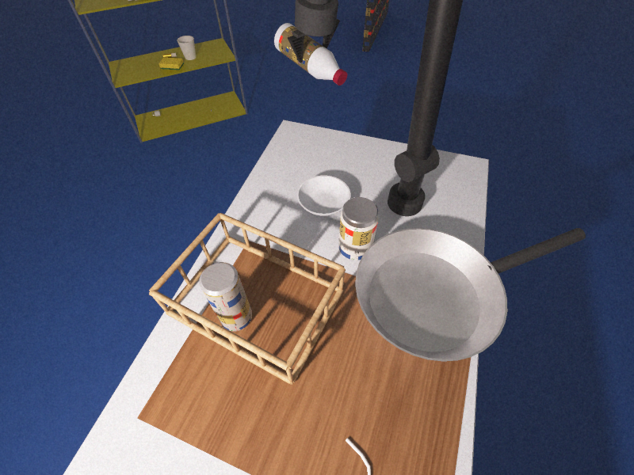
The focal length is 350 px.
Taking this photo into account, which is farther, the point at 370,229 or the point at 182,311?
the point at 370,229

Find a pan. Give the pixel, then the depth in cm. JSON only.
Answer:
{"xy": [439, 290], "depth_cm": 61.2}

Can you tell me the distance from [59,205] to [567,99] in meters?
2.844

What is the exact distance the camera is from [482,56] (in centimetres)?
243.9

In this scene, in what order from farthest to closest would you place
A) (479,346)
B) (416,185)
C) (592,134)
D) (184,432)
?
(592,134), (416,185), (479,346), (184,432)

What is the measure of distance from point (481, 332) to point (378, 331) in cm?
16.8

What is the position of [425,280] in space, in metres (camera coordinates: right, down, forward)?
(0.191, 0.076, 0.624)

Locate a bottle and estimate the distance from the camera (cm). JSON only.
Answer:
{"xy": [311, 56], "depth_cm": 74.3}

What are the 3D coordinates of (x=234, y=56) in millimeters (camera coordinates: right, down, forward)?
(-428, -936, 1825)

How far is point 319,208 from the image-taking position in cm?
72.7

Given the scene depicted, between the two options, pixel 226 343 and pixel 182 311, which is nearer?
pixel 182 311

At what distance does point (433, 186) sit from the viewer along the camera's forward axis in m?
0.767

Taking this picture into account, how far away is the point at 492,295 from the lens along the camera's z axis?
1.904 ft

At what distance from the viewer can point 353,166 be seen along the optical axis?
807 millimetres

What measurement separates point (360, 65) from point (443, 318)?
7.294 feet

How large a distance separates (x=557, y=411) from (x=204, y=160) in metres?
1.798

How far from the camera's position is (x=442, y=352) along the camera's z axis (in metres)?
0.542

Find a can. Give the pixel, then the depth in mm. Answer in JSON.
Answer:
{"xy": [226, 295], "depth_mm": 478}

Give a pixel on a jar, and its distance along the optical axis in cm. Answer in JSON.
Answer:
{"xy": [357, 227], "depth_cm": 57.5}

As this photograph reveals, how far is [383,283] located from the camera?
0.622 m

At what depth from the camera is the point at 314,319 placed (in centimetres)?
50.1
